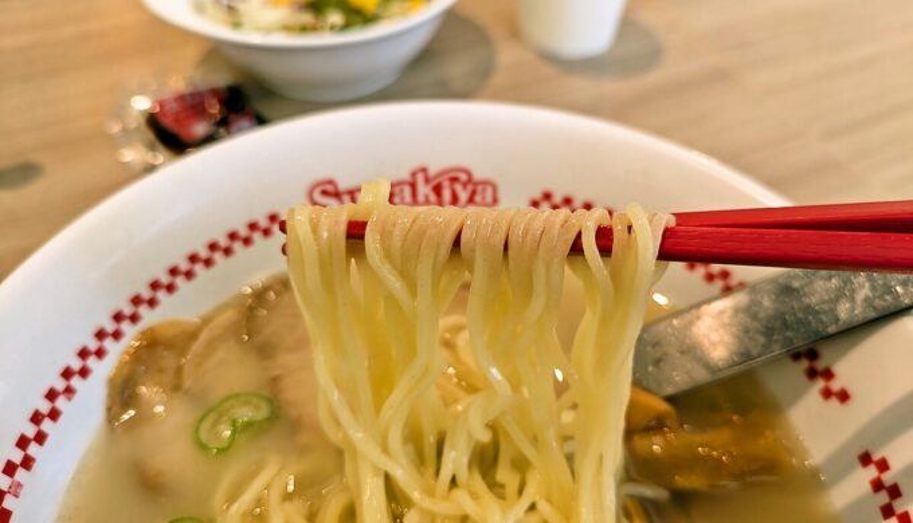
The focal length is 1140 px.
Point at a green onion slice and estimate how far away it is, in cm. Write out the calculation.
Pixel: (231, 420)
Edges: (196, 441), (269, 397)
Size in the image = sqrt((269 - 196)^2 + (441 - 397)^2) = 85 px
Actual size: about 1.9 cm
Depth = focal length * actual size / size in the image = 1140 * 1.9 / 85 = 25.5 cm
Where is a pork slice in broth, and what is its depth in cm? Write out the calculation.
Pixel: (207, 378)
Edges: (113, 437), (301, 322)
Size in the image = sqrt((301 - 113)^2 + (437 - 322)^2) = 220 px
Actual size: about 5.0 cm
Depth = focal length * actual size / size in the image = 1140 * 5.0 / 220 = 25.9 cm
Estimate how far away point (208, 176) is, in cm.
26.1
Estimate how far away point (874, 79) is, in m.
0.346
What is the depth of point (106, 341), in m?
0.250
